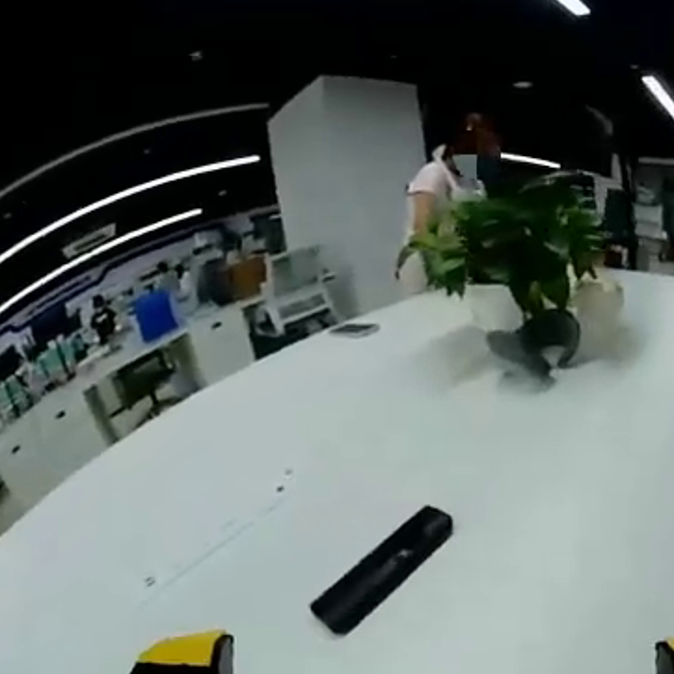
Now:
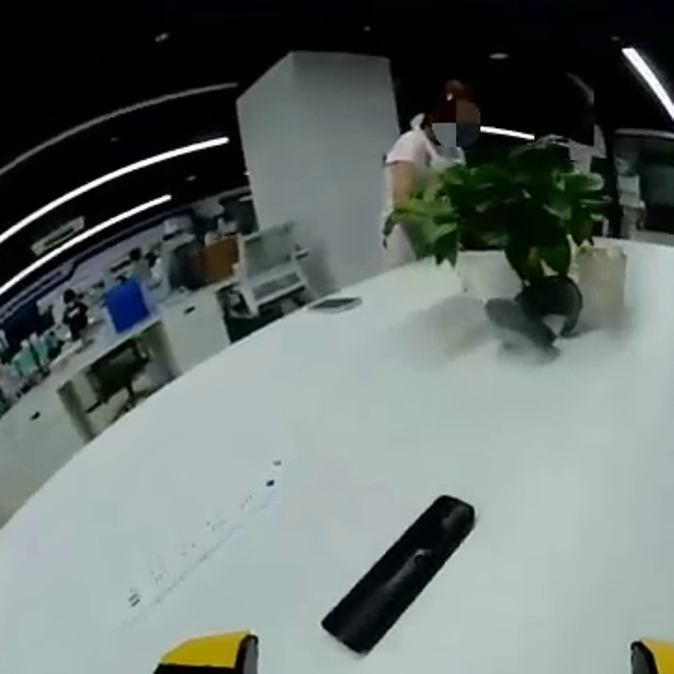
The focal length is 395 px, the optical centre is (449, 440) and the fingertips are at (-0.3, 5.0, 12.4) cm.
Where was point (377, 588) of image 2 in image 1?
[361, 580]
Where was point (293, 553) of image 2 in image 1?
[294, 550]
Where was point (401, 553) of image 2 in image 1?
[386, 553]
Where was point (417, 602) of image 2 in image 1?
[396, 595]
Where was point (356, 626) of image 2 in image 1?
[340, 612]
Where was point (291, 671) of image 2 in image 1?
[279, 648]
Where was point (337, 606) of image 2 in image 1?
[325, 593]
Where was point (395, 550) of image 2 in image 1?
[381, 549]
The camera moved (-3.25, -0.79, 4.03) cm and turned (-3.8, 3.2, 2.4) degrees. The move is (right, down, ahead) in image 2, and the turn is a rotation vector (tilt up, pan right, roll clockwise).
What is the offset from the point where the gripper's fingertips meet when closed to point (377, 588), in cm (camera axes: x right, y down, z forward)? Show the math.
Same point in image 1: (361, 580)
Lens distortion: small
Without the rotation = (361, 580) rotated by (3.8, -3.2, -2.4) degrees = (345, 557)
Shift in x = 345 - 377 = -32 px
Pixels from centre = 345 - 449 = -104 px
Depth = (focal length * move right - pixels from centre * move ahead) / shift = (395 * (-3.25) - (-104) * 4.03) / (-32) = (-1283.75 - (-419.12)) / (-32) = -864.63 / (-32) = 27.0 cm
Right of the camera ~ -5.2 cm
Down from the camera ~ 10.7 cm
Offset = (right, down, depth) - fingertips = (-5.2, 10.7, 27.0) - (-0.3, 5.0, 12.4) = (-4.9, 5.7, 14.6) cm
Between the fingers? no
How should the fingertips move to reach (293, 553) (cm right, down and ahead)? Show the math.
Same point in image 1: (294, 550)
Lens distortion: large, but it has little effect on this depth
Without the rotation = (294, 550) rotated by (3.8, -3.2, -2.4) degrees = (275, 531)
Shift in y = 531 - 553 = -22 px
Pixels from centre = 531 - 440 = 91 px
Depth = (focal length * move down - pixels from centre * move ahead) / shift = (395 * (-0.79) - 91 * 4.03) / (-22) = (-312.05 - 366.73) / (-22) = -678.78 / (-22) = 30.9 cm
Right of the camera ~ -13.3 cm
Down from the camera ~ 9.6 cm
Offset = (right, down, depth) - fingertips = (-13.3, 9.6, 30.9) - (-0.3, 5.0, 12.4) = (-13.0, 4.6, 18.5) cm
Between the fingers? no
